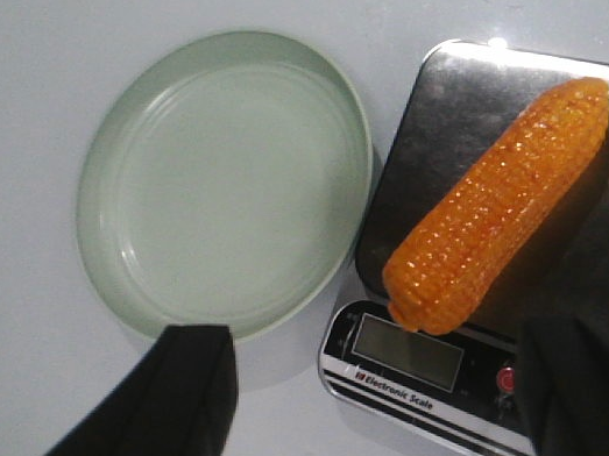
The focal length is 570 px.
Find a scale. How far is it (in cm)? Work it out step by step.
Location: (592, 264)
Opposite edges: (445, 445), (579, 60)
Span in pixels = √((579 - 445)² + (445 - 60)²) = 408 px
Real span ≈ 19.6 cm
Distance from the camera = focal length × real span / span in pixels = 570 × 19.6 / 408 = 27.4 cm
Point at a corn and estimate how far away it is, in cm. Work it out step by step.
Location: (439, 273)
Opposite edges: (399, 322), (601, 80)
Span in pixels = √((601 - 399)² + (322 - 80)²) = 315 px
Real span ≈ 13.5 cm
Distance from the camera = focal length × real span / span in pixels = 570 × 13.5 / 315 = 24.4 cm
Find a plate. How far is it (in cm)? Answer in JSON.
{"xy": [224, 189], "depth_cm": 35.8}
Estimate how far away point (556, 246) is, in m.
0.265
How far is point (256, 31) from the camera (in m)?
0.355
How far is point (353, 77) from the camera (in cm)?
36.0
